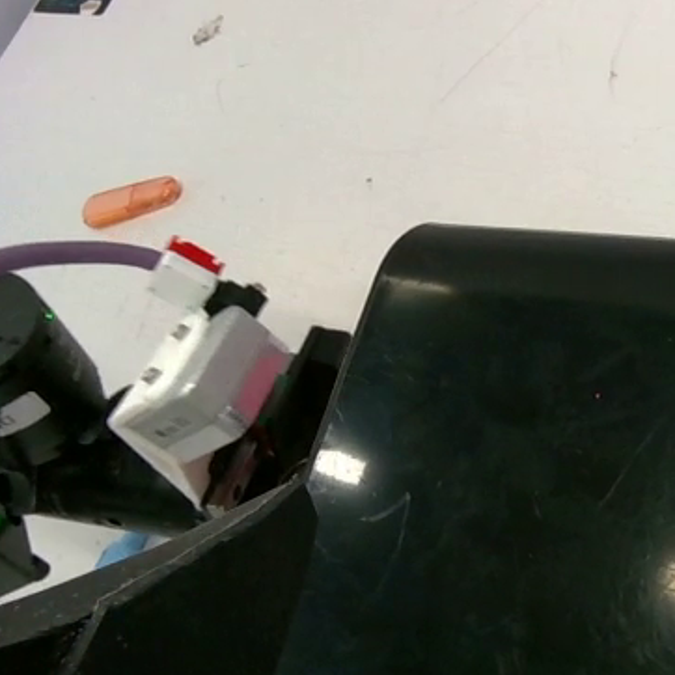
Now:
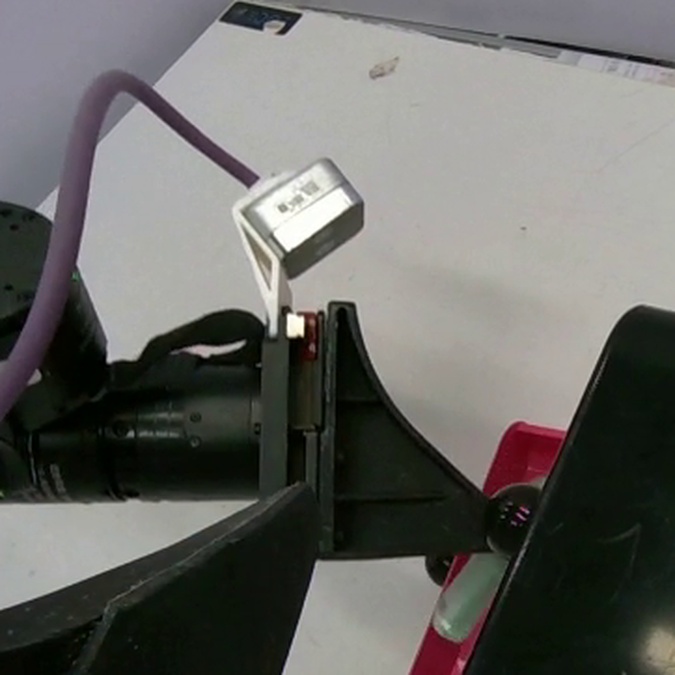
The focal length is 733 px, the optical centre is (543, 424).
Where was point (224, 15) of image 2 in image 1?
[38, 5]
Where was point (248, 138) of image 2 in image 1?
[79, 136]
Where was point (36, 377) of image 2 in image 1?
moved
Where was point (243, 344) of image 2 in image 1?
moved
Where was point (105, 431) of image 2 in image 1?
moved
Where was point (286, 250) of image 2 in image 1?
moved
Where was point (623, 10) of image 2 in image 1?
out of view
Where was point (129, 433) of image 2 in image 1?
moved
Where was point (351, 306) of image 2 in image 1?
moved
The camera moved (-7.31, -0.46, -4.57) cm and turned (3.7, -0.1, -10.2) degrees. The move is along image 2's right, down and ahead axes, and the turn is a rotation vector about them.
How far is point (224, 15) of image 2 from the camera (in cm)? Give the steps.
In image 1: (38, 5)
Lens distortion: too large to triangulate
Depth ≈ 79.8 cm
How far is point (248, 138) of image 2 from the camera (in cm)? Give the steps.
In image 1: (79, 136)
Lens distortion: too large to triangulate
Depth ≈ 68.5 cm
